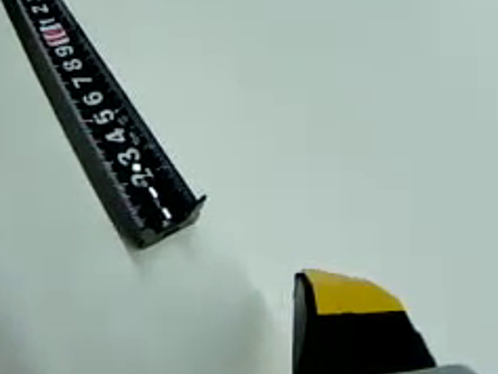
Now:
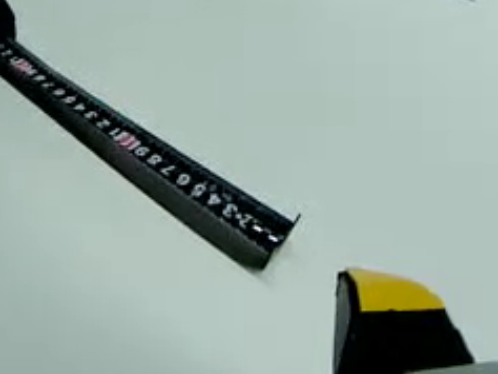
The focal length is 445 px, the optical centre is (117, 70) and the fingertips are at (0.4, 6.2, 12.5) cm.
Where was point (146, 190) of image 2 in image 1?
[52, 101]
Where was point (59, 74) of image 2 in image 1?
out of view
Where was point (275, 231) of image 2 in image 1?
[170, 205]
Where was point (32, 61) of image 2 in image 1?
out of view
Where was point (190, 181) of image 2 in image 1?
[99, 103]
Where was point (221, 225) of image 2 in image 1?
[106, 175]
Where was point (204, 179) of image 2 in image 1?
[117, 106]
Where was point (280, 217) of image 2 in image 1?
[185, 189]
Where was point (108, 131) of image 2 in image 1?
[40, 18]
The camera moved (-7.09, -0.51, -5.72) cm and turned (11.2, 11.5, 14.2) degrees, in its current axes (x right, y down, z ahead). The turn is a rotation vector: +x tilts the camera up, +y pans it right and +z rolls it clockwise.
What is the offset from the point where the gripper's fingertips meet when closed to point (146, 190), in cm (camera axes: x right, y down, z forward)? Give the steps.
Same point in image 1: (52, 101)
Lens distortion: small
With the camera's turn undone = (52, 101) rotated by (-11.2, -11.5, -14.2) degrees = (-25, 222)
Shift in x = -25 - 146 = -171 px
Pixels from centre = -25 - 117 = -142 px
Depth = (focal length * move right - pixels from centre * move ahead) / shift = (445 * (-7.09) - (-142) * (-5.72)) / (-171) = (-3155.05 - 812.24) / (-171) = -3967.29 / (-171) = 23.2 cm
Right of the camera ~ 1.6 cm
Down from the camera ~ 6.4 cm
Offset = (right, down, depth) - fingertips = (1.6, 6.4, 23.2) - (0.4, 6.2, 12.5) = (1.2, 0.2, 10.7) cm
Between the fingers? no
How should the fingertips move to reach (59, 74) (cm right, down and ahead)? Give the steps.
Same point in image 1: out of view, so can't triangulate
Depth ~ 29.3 cm
Right of the camera = (x - centre x) * depth / focal length = (59 - 117) * 29.3 / 445 = -3.8 cm
Down from the camera = (y - centre y) * depth / focal length = (74 - 70) * 29.3 / 445 = 0.3 cm
Offset = (right, down, depth) - fingertips = (-3.8, 0.3, 29.3) - (0.4, 6.2, 12.5) = (-4.2, -5.9, 16.8) cm
Between the fingers? no
